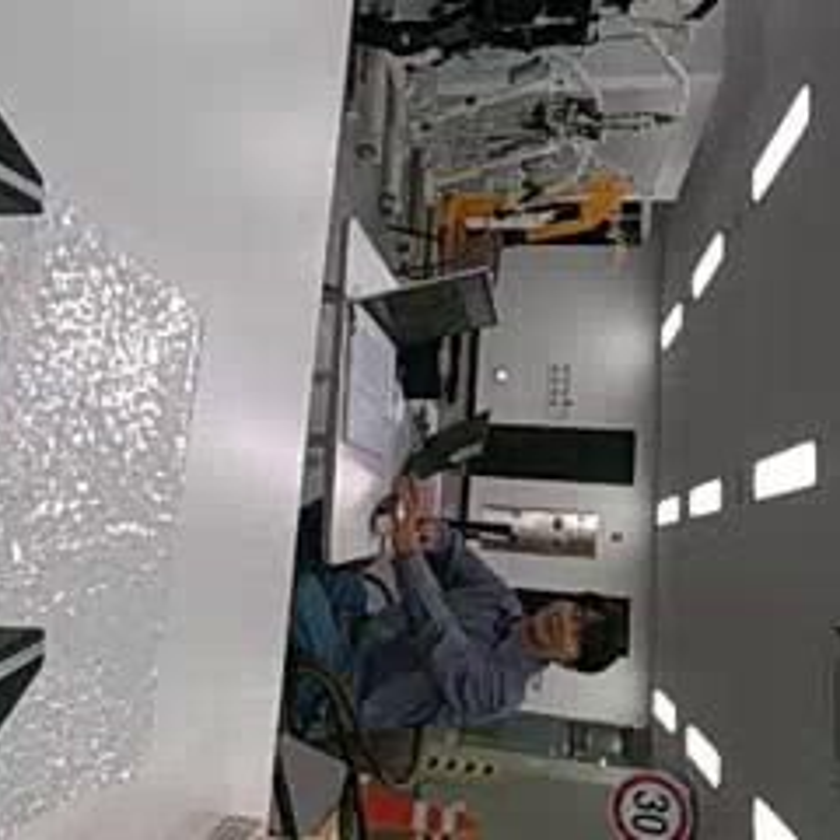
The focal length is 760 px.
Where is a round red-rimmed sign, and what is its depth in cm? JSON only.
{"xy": [649, 803], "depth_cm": 436.7}
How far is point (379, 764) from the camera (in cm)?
197.7
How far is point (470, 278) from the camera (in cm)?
127.5
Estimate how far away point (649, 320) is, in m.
9.801
